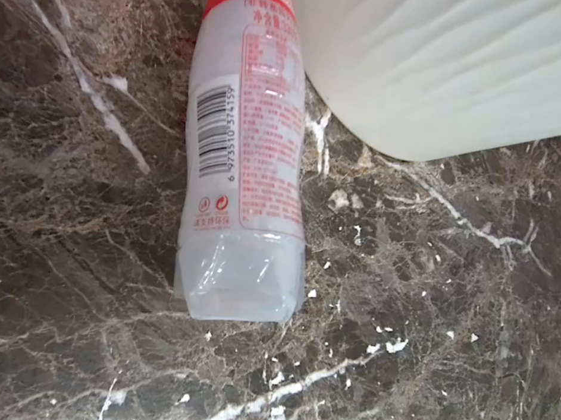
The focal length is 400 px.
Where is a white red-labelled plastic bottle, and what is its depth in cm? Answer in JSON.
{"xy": [240, 271], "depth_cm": 15.4}
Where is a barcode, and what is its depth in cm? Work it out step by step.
Position in the image: (216, 100)
Edges: (215, 87), (217, 173)
Span in pixels = sqrt((217 - 215)^2 + (173 - 87)^2) = 86 px
Physical span: about 3.4 cm
Depth = focal length * physical span / span in pixels = 400 * 3.4 / 86 = 15.8 cm
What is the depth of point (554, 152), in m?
0.372
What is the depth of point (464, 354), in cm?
30.2
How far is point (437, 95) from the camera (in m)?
0.197
